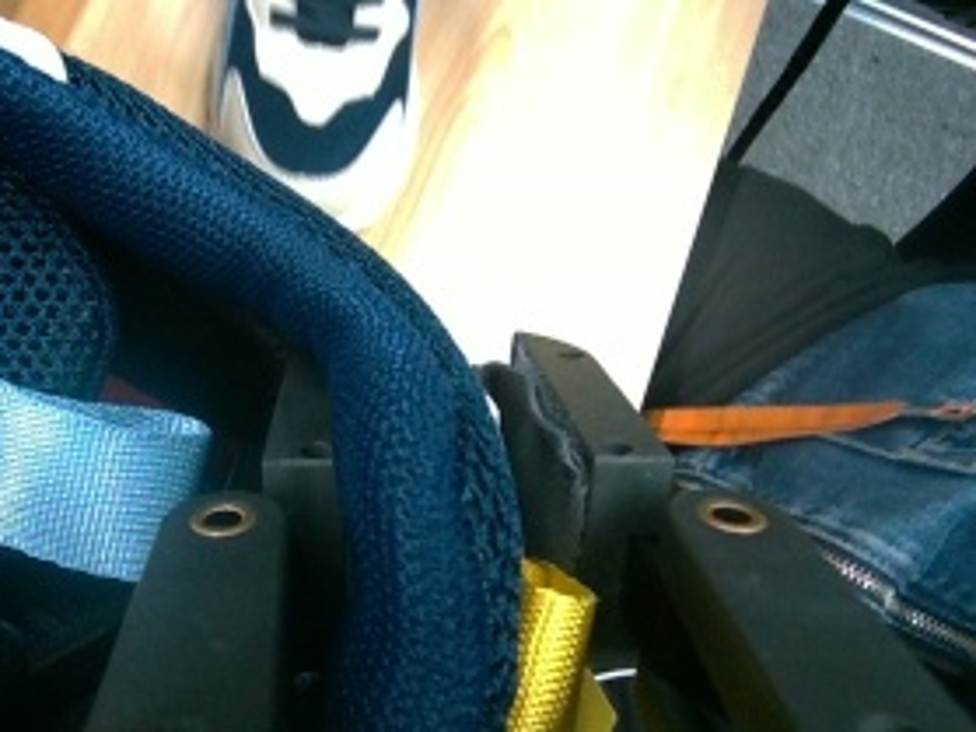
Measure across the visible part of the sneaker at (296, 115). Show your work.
Actual span ≈ 8.3 cm
Endpoints: (218, 115), (418, 115)
Span in the image = 418 - 218 = 200 px
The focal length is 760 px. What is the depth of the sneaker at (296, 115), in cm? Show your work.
Distance from the camera = focal length × actual span / span in the image = 760 × 8.3 / 200 = 31.5 cm
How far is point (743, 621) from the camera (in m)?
0.06
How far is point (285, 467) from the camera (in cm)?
8.4
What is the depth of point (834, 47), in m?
1.18
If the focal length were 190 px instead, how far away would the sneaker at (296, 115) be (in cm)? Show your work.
Distance from the camera = focal length × actual span / span in the image = 190 × 8.3 / 200 = 7.9 cm
